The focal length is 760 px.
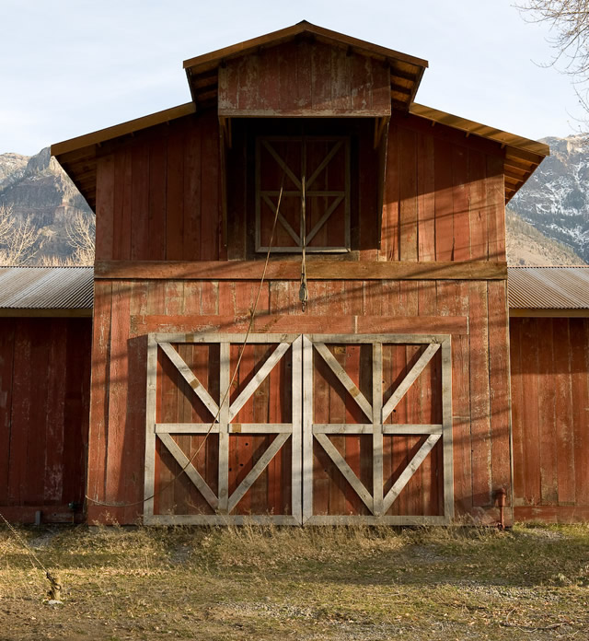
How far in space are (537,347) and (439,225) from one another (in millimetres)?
2974

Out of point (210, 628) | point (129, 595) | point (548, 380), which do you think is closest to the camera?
point (210, 628)

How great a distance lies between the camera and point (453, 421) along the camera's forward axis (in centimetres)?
1095

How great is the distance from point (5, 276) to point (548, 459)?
10.6 metres

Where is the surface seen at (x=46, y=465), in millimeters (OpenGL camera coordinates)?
(-4038, -2360, -12328)

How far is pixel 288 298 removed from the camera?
11.1 meters

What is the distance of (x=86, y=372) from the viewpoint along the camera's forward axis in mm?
12445

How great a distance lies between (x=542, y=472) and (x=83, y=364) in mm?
7732

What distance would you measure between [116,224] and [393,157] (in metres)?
4.27

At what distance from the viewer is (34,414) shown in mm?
12414

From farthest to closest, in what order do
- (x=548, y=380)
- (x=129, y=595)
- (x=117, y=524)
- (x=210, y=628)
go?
1. (x=548, y=380)
2. (x=117, y=524)
3. (x=129, y=595)
4. (x=210, y=628)

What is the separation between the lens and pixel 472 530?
10594mm

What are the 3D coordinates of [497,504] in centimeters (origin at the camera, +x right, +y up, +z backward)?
(289, -261, -1077)

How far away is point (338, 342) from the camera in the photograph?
11.0m

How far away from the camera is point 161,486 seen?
10.8 m

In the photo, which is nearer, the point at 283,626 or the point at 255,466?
the point at 283,626

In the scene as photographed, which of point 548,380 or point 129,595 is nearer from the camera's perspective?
point 129,595

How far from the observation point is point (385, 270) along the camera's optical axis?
11.1 metres

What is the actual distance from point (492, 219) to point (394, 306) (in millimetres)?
1997

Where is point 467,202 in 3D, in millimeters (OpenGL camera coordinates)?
(2591, 1775, -11367)

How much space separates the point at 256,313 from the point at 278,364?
807 mm

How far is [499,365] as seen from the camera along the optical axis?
36.3ft

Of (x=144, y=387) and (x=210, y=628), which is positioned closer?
(x=210, y=628)
